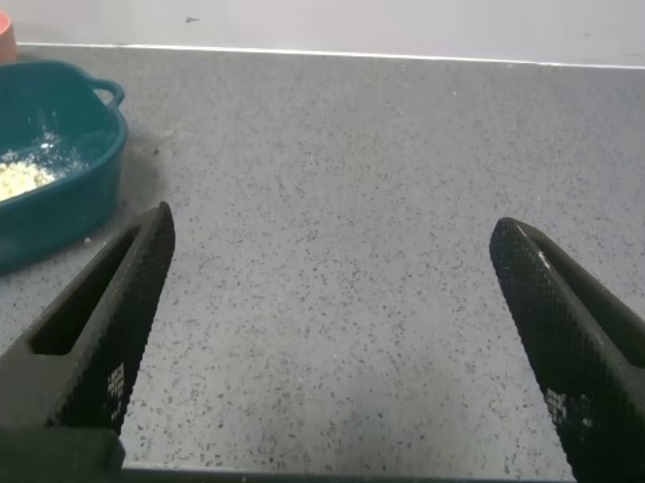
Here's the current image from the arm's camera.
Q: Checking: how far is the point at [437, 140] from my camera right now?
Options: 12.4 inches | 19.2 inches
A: 19.2 inches
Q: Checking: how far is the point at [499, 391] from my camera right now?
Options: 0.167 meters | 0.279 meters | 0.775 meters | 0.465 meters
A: 0.279 meters
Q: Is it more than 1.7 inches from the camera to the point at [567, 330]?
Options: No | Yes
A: Yes
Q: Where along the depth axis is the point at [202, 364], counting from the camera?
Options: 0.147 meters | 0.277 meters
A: 0.277 meters
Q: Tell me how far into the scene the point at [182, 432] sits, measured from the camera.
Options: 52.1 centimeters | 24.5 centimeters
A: 24.5 centimeters
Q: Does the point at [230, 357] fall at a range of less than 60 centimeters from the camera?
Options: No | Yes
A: Yes
